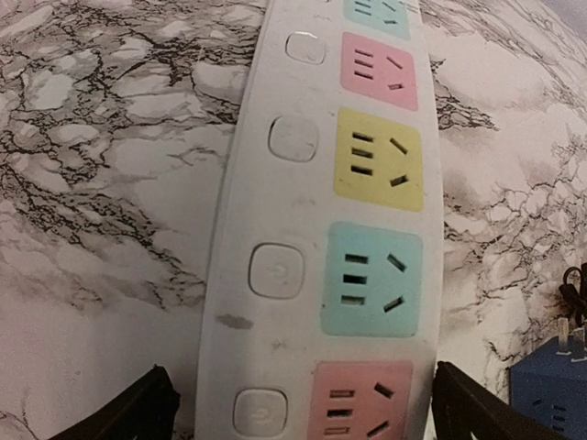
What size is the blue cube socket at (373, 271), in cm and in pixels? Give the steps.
True size ~ 3.3 cm
Opposite edges: (368, 335), (377, 229)
Apparent size = sqrt((377 - 368)**2 + (335 - 229)**2) = 106 px
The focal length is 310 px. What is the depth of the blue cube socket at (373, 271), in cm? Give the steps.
Depth = focal length * true size / apparent size = 310 * 3.3 / 106 = 9.7 cm
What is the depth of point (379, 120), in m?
0.104
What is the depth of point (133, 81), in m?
0.117
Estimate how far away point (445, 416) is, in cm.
7.9
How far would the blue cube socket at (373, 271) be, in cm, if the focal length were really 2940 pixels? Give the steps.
Depth = focal length * true size / apparent size = 2940 * 3.3 / 106 = 91.5 cm
